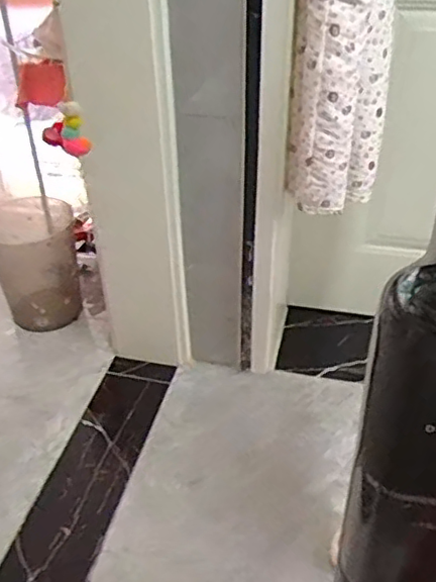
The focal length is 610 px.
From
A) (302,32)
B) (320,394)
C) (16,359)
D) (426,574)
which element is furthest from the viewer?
(16,359)

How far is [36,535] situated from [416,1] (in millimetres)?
1146

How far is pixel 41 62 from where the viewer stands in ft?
4.625

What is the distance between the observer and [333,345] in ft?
4.934

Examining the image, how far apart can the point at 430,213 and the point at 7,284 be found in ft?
3.388

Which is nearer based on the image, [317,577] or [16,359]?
[317,577]

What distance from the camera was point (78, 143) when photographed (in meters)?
1.061

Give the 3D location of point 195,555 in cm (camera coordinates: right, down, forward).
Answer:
(-4.0, 46.1, 104.5)

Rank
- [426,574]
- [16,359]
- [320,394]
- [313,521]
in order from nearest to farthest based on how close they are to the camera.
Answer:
[426,574], [313,521], [320,394], [16,359]

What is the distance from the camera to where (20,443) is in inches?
49.99

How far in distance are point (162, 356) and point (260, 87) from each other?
695mm

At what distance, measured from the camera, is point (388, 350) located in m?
0.504

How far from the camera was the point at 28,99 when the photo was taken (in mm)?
1464

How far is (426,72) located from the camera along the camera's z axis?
4.050 feet

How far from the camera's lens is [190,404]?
1320 millimetres

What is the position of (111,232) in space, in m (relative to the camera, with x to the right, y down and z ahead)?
(-0.226, -0.122, 1.297)

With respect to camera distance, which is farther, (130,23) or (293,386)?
(293,386)

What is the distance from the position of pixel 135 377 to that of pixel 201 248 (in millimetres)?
380

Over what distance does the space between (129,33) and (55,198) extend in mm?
624

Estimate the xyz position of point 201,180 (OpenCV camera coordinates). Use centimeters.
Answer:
(-3.2, -20.7, 115.7)

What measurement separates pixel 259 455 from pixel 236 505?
4.95 inches

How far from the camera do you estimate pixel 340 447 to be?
3.999 ft

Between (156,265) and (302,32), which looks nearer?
(302,32)
